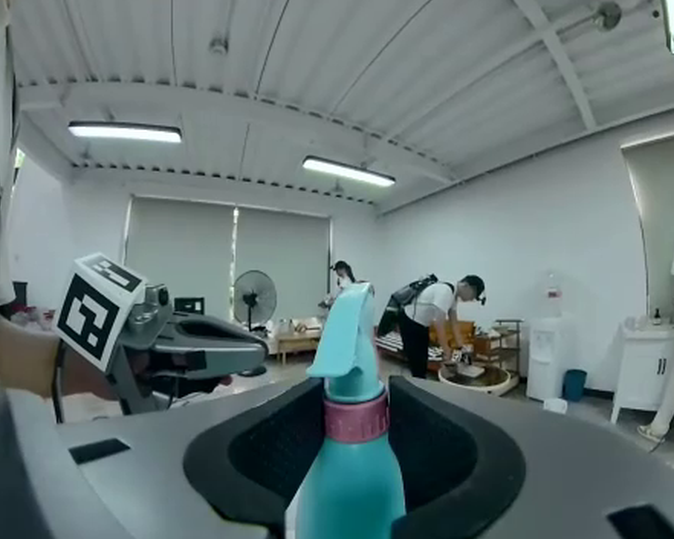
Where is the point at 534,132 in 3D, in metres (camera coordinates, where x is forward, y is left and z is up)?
(1.656, -2.033, 1.446)

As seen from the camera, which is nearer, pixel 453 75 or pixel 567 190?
pixel 453 75

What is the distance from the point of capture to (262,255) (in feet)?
11.951

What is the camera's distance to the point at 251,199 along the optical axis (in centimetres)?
341.3

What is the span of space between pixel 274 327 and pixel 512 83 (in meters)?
4.024

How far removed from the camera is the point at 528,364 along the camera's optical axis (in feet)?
6.362

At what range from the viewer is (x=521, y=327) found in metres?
2.035

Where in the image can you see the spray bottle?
(344,480)

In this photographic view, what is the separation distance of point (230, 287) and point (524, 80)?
4236 mm

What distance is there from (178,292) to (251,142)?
2.378 metres

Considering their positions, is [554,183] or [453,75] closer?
[453,75]

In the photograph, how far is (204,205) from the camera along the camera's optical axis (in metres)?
3.270

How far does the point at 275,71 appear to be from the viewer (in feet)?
4.503

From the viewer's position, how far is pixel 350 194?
3.891 meters

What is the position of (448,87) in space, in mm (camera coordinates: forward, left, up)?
(1402, -862, 1467)

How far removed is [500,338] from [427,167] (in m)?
2.086

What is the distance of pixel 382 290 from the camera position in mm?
4252

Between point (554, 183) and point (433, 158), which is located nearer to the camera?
point (554, 183)
